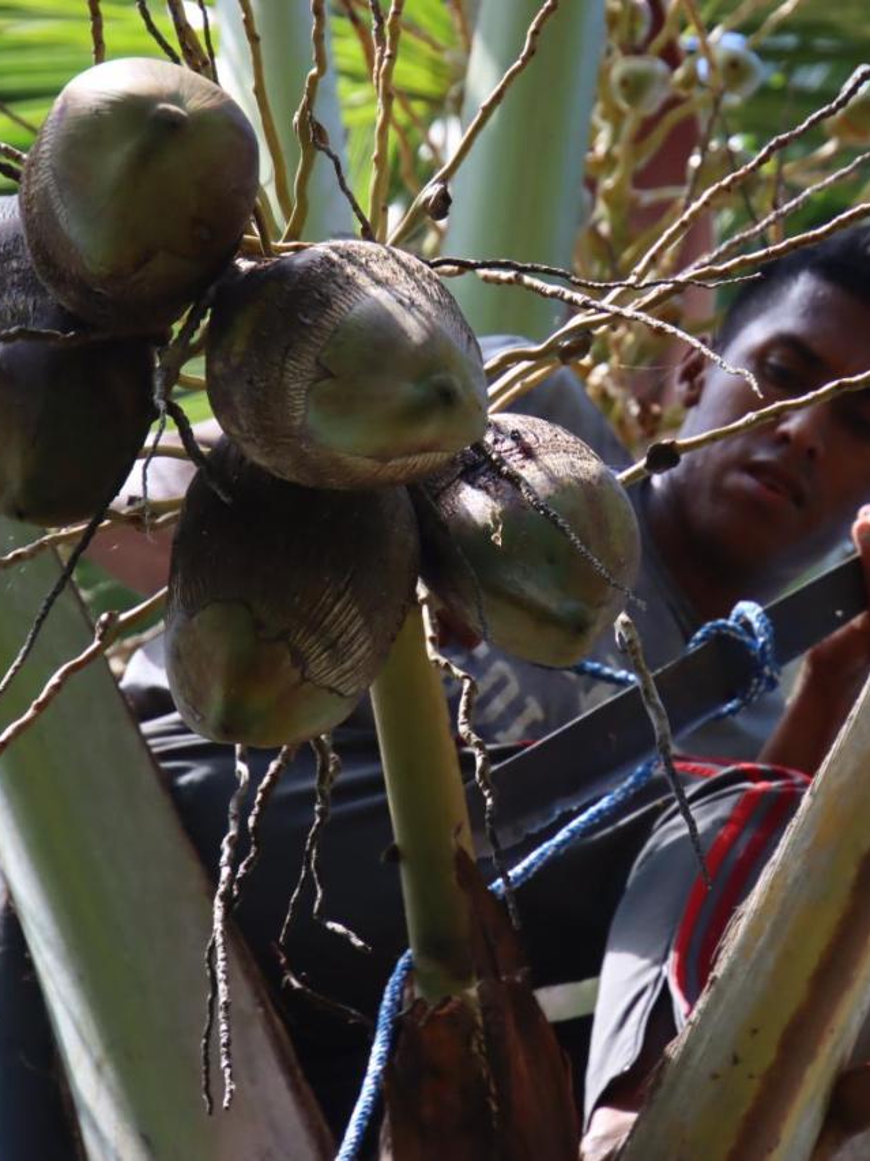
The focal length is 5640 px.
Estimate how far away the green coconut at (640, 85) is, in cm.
735.5
